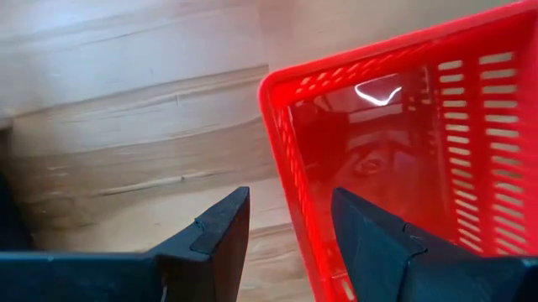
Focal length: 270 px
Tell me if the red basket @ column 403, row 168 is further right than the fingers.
yes

